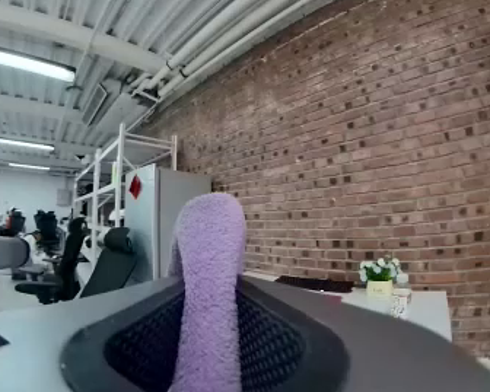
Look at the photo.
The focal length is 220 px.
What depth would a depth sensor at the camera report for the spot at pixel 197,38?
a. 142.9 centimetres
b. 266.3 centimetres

a

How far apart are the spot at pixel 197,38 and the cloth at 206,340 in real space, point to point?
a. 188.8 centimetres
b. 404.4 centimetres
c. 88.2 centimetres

a

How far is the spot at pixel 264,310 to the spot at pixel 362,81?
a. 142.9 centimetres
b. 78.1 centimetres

a

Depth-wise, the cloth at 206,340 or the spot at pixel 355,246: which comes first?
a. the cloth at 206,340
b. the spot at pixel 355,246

a

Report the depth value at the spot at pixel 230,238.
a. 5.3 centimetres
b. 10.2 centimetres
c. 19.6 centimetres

b

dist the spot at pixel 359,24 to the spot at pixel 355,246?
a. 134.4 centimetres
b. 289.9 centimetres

a

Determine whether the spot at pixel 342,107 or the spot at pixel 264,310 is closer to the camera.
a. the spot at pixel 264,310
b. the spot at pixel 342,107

a

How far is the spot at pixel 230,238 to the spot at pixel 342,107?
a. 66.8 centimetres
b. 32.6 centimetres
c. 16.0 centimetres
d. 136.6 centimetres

d

